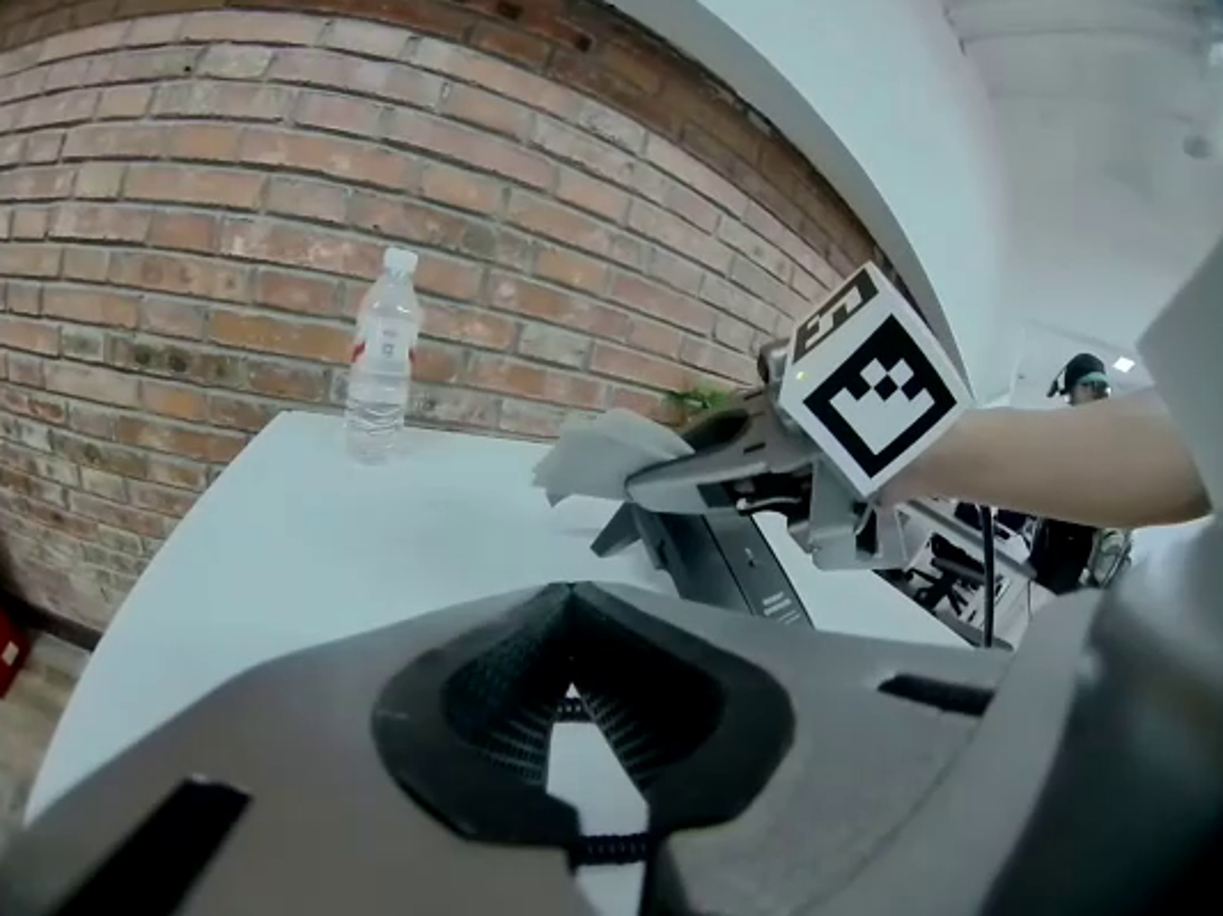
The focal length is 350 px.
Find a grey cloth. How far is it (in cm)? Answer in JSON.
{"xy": [593, 455], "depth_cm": 24.1}
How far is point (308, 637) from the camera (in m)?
0.16
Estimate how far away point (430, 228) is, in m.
0.40
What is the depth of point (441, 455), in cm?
43.0
